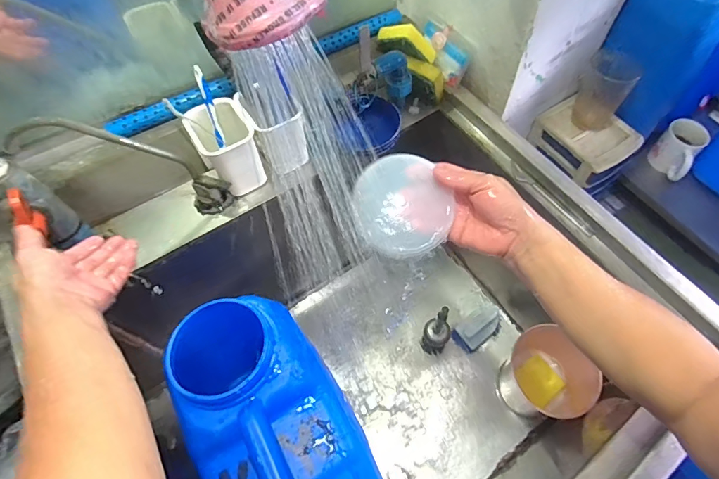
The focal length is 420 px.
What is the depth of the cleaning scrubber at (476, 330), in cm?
89.5
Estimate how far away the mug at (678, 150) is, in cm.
91.0
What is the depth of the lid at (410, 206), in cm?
43.5
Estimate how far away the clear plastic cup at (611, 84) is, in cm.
80.1
